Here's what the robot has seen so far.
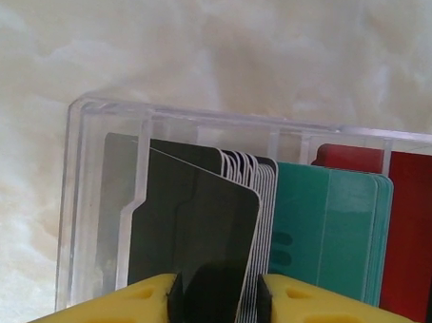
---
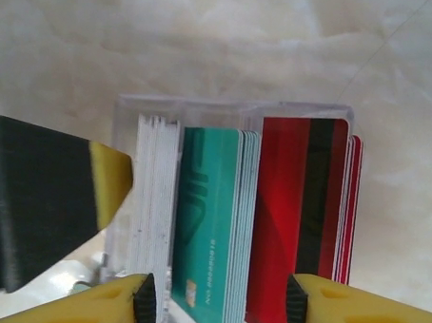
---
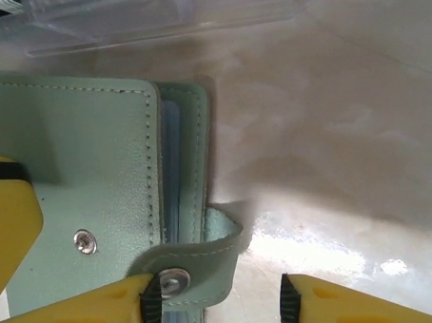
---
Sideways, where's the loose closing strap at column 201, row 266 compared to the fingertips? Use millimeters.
left by 6
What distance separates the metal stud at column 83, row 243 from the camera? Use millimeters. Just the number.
122
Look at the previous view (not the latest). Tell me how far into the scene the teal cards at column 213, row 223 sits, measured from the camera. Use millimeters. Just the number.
149
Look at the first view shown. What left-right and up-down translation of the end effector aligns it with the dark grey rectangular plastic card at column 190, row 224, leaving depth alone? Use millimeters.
left by 8 / up by 15
